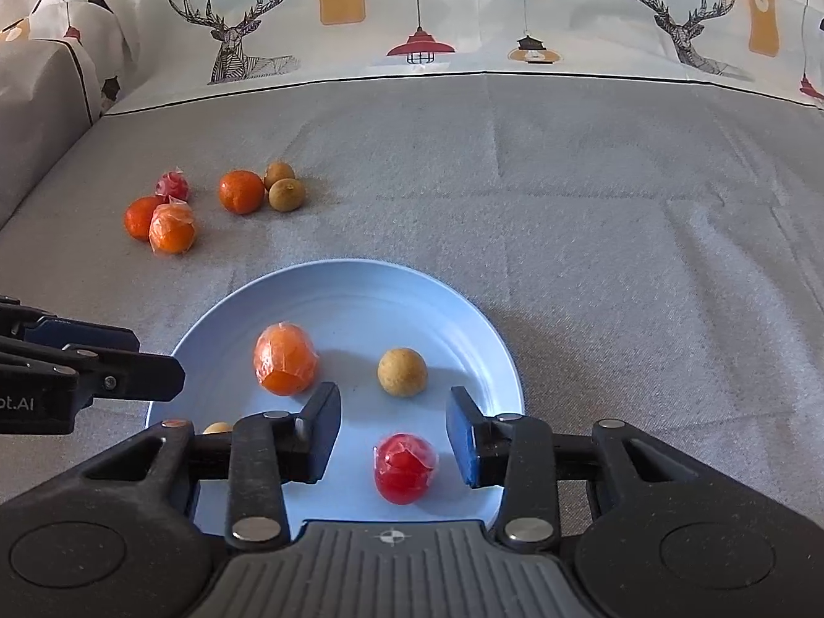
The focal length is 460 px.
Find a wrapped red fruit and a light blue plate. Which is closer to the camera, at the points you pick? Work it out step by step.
Wrapped red fruit: at (405, 469), depth ~ 19.7 cm
Light blue plate: at (349, 287), depth ~ 28.4 cm
Compare the depths: 19.7 < 28.4
Closer: wrapped red fruit
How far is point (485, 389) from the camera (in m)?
0.235
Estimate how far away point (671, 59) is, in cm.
46.6
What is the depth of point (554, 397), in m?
0.241
